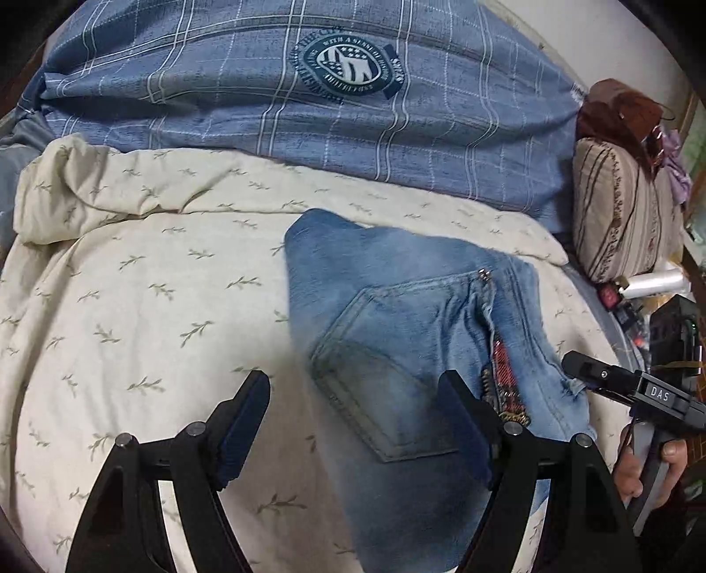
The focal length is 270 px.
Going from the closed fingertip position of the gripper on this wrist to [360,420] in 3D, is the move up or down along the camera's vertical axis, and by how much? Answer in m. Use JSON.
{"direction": "down", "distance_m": 0.020}

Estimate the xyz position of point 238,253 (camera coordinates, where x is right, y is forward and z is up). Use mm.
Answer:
(-97, 214, 43)

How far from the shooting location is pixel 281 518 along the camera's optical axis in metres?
0.108

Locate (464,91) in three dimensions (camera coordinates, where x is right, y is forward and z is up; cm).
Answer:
(18.2, 30.9, 34.4)

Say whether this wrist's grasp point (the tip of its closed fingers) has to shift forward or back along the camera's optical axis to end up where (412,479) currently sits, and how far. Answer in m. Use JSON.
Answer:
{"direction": "back", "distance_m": 0.030}

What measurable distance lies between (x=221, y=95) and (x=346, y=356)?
0.322 metres

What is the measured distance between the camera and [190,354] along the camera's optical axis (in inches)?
5.88

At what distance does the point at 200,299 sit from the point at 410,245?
0.507 feet

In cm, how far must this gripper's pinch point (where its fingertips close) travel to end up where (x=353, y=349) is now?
1.3

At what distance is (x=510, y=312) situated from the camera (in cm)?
17.2

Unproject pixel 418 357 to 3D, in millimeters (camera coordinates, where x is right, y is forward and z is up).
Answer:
(34, 137, -28)

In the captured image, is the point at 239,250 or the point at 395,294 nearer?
the point at 395,294

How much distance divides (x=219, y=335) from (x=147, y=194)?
0.191 meters

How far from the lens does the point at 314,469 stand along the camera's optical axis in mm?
131

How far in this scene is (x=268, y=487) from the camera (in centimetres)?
11.7

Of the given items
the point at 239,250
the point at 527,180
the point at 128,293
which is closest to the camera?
the point at 128,293

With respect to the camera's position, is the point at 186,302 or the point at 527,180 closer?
the point at 186,302

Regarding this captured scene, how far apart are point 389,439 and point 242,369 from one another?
0.319ft

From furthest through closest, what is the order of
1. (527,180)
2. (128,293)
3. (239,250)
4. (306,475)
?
(527,180)
(239,250)
(128,293)
(306,475)

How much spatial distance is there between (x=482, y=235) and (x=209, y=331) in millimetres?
346

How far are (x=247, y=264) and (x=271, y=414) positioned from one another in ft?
0.405

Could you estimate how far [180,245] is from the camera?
7.97 inches

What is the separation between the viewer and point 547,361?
167 millimetres

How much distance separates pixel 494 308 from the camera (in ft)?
0.553

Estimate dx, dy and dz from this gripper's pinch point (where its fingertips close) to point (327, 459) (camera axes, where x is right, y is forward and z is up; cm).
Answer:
(-1.2, -1.5, -4.1)

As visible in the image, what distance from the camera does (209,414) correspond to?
0.431 feet

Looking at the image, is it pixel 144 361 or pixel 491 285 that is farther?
pixel 491 285
